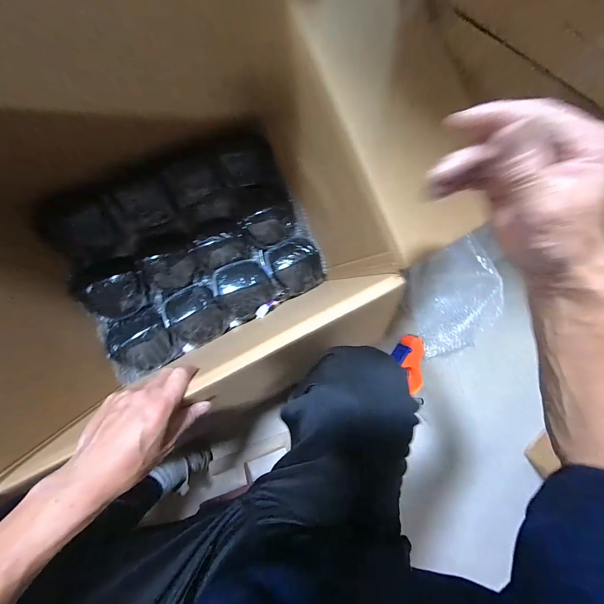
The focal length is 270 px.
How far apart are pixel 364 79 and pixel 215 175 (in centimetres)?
36.4

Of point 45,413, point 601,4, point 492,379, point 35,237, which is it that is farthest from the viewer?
point 492,379

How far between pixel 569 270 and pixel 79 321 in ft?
2.404

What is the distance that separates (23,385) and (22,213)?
319 mm

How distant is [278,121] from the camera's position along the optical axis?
0.589 metres

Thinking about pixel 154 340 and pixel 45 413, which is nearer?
pixel 45 413

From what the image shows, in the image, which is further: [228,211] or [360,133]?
[228,211]

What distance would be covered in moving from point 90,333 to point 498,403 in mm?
1103

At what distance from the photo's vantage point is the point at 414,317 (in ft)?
2.563

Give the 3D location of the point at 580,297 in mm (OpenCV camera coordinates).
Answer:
(217, -4, 211)

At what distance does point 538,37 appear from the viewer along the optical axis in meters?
0.361

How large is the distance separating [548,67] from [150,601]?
2.846ft

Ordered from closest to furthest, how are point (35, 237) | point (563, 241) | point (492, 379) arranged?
point (563, 241)
point (35, 237)
point (492, 379)

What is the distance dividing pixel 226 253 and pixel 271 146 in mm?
260

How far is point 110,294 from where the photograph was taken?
559mm

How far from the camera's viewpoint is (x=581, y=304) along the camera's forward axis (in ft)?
0.702

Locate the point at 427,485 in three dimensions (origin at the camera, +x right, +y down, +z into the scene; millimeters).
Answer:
(354, 515, 764)

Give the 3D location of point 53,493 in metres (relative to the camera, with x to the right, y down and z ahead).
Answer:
(-0.212, 0.164, 0.231)

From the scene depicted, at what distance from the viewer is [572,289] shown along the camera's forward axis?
21.1cm

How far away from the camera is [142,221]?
1.929ft

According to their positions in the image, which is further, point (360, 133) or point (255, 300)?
point (255, 300)

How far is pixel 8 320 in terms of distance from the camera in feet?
1.393

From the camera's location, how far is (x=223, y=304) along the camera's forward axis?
24.75 inches
